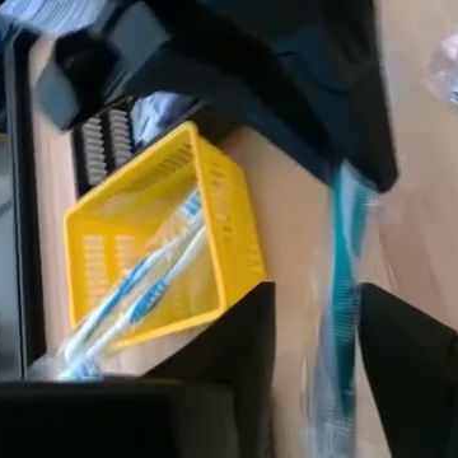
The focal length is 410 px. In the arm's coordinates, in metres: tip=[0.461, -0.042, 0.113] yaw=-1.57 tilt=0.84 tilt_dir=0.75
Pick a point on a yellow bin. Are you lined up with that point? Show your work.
Yellow bin: pixel (115, 220)
Where the gripper would land if lowered straight down: (318, 305)
Error right in the image: about -0.233 m
Error up in the image: about 0.077 m
Image right, in the arm's axes = (cos(yaw), sin(yaw)) = (cos(-1.57), sin(-1.57)) = (0.001, -1.000)
Image up, in the arm's axes = (-sin(yaw), cos(yaw)) = (1.000, 0.001)
Move = error right * image right + error up * image up = -0.233 * (0.001, -1.000) + 0.077 * (1.000, 0.001) = (0.077, 0.233) m
New position = tip + move = (0.461, -0.042) + (0.077, 0.233) = (0.538, 0.191) m
Distance to move = sqrt(0.077^2 + 0.233^2) = 0.245 m
Lined up (within 0.02 m)? 0.245 >= 0.02, so no
